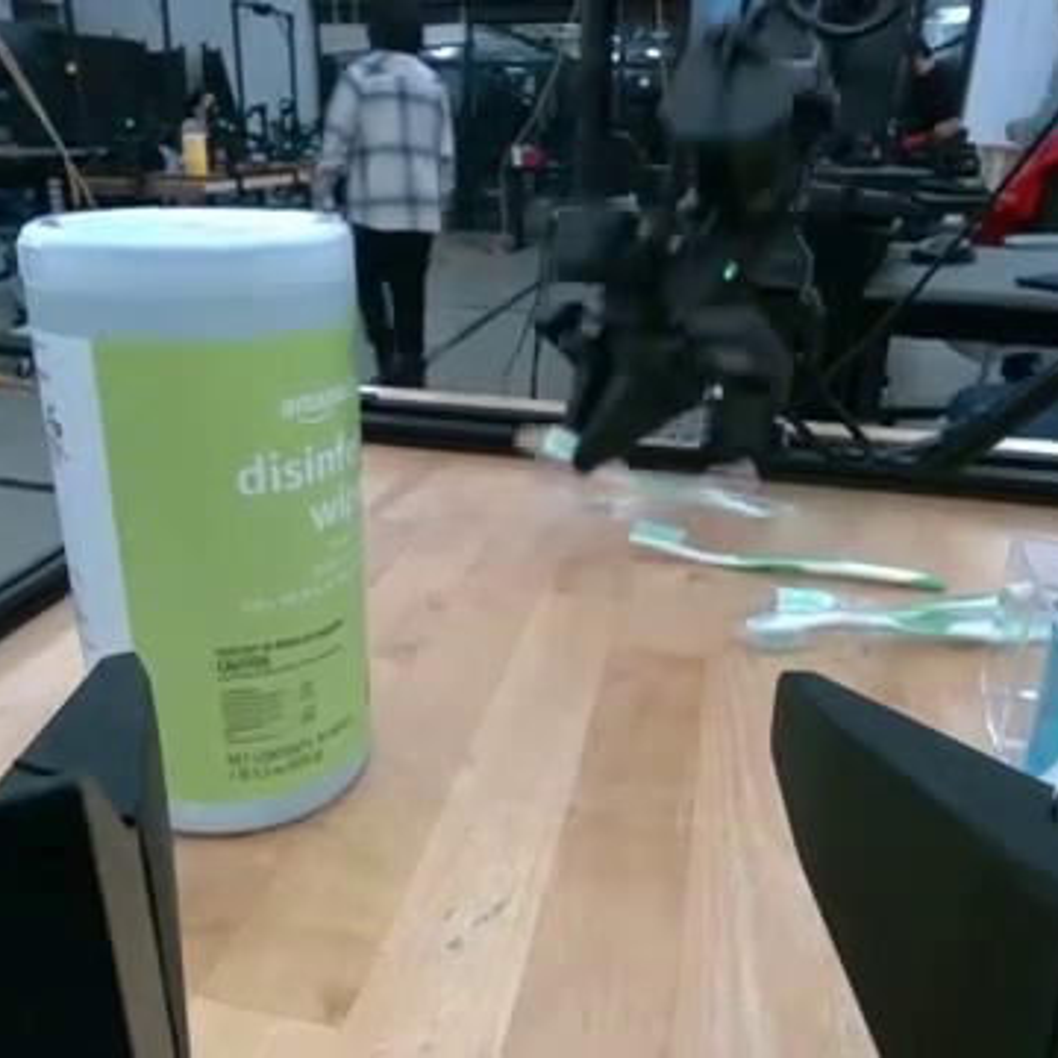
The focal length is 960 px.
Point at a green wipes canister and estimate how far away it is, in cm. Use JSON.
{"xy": [189, 298], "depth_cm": 27.1}
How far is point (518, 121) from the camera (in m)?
4.492
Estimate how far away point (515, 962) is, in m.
0.298
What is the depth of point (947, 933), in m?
0.074
